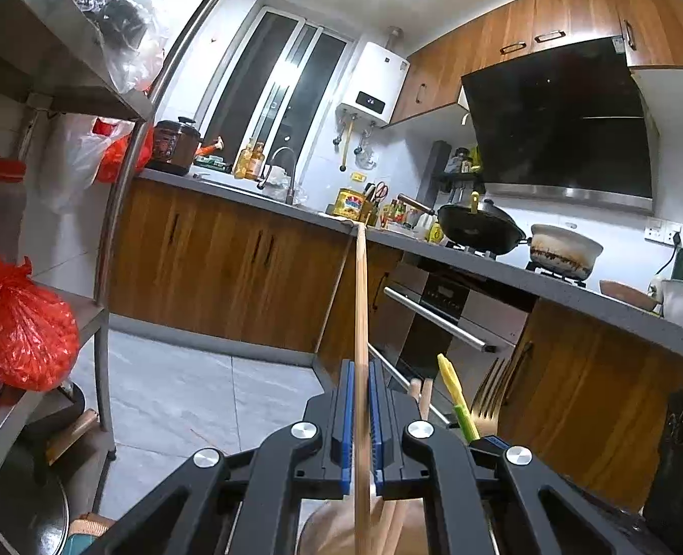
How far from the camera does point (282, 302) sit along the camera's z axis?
149.7 centimetres

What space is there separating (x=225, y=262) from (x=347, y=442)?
1.39 m

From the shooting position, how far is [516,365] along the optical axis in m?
0.56

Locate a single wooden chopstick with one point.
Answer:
(360, 317)

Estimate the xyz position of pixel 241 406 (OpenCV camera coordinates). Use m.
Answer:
(-0.404, 0.502, 1.115)

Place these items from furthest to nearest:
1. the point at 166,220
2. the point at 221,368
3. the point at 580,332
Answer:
the point at 221,368, the point at 166,220, the point at 580,332

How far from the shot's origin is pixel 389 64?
1.74m

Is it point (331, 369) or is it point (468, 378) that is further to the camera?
point (331, 369)

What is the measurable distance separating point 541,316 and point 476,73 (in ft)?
3.94

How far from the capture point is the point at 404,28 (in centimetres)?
170.2

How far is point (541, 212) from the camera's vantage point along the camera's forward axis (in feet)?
3.80

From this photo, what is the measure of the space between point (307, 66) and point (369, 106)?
1.969 feet

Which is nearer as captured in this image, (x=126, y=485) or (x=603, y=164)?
(x=126, y=485)

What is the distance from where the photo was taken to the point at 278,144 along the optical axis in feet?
6.38

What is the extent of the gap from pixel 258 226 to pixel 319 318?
553mm

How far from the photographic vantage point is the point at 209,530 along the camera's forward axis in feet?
0.16

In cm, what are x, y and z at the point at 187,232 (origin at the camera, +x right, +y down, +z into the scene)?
(-68.7, -20.6, 126.5)

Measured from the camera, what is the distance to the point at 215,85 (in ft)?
5.42
